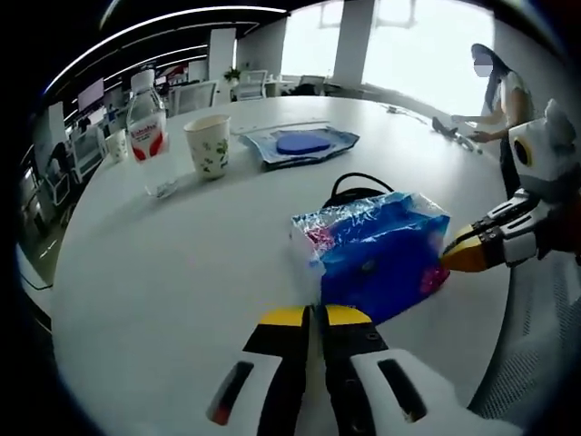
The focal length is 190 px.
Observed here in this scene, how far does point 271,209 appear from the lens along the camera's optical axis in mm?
209

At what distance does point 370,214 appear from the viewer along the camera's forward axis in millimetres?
153

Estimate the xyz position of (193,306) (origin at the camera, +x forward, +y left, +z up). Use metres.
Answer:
(0.120, 0.090, -0.064)

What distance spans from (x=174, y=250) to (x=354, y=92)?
266.5cm

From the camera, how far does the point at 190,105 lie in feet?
3.70

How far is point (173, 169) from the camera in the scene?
0.21 meters

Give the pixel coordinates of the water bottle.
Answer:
(145, 117)

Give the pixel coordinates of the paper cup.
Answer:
[208,144]

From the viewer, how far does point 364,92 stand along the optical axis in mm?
1899

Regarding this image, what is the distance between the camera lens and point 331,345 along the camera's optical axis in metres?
0.07

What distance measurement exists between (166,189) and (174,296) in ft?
0.53

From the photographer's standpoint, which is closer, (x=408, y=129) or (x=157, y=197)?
(x=157, y=197)

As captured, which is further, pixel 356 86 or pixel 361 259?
pixel 356 86

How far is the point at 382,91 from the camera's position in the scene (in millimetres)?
1998

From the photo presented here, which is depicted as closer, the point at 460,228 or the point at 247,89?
the point at 460,228

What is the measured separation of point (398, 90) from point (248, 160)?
101.92 inches

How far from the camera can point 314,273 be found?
12.3cm

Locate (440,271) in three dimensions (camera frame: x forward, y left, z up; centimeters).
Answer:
(14.6, -12.3, -4.4)

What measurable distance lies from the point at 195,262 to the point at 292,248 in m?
0.09
